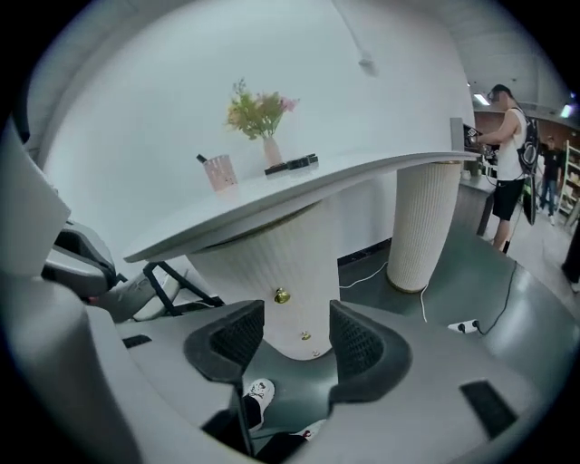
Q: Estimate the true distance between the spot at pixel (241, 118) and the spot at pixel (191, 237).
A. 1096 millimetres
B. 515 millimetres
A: B. 515 millimetres
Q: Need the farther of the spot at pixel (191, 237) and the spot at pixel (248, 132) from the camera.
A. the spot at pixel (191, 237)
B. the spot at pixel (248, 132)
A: B. the spot at pixel (248, 132)
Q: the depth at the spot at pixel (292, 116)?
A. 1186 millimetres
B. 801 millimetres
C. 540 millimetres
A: C. 540 millimetres
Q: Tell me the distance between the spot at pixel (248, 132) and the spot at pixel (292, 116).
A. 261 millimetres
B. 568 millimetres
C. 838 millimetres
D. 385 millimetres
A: A. 261 millimetres
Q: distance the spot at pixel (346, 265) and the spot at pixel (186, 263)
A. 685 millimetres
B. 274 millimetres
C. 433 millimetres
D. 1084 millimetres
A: D. 1084 millimetres
